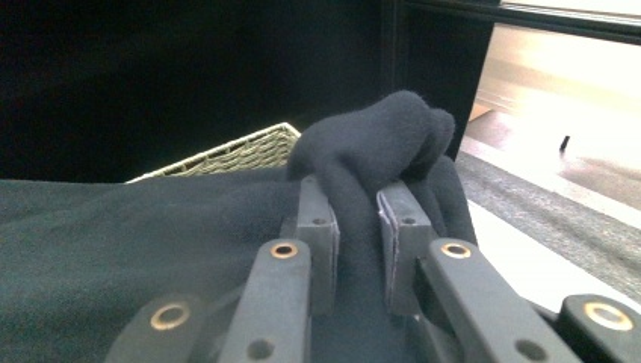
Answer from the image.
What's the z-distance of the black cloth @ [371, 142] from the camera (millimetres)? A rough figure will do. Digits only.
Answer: 96
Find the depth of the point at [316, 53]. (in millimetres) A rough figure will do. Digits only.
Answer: 1164
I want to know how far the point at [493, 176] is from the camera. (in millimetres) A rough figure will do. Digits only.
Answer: 1460
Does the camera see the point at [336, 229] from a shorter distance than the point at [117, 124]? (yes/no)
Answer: Yes.
